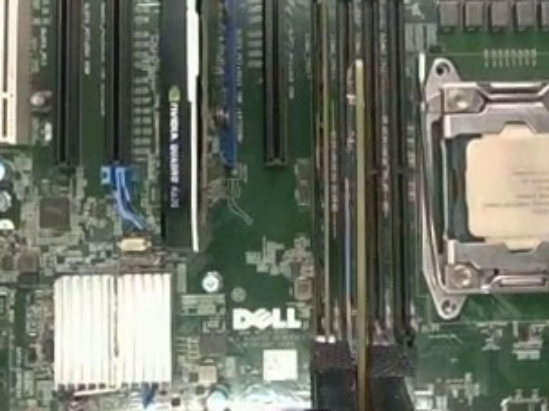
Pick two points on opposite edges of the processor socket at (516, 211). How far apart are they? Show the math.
Physical size: about 8.3 cm
Edge pixels: (513, 81), (518, 292)
Apparent size = sqrt((518 - 513)^2 + (292 - 81)^2) = 211 px
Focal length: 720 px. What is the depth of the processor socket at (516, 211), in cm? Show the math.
Distance from the camera = focal length * physical size / apparent size = 720 * 8.3 / 211 = 28.3 cm
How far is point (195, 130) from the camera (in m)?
0.215
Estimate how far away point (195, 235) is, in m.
0.216
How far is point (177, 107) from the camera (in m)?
0.216
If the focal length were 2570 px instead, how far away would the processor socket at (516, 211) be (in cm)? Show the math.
Distance from the camera = focal length * physical size / apparent size = 2570 * 8.3 / 211 = 101.1 cm
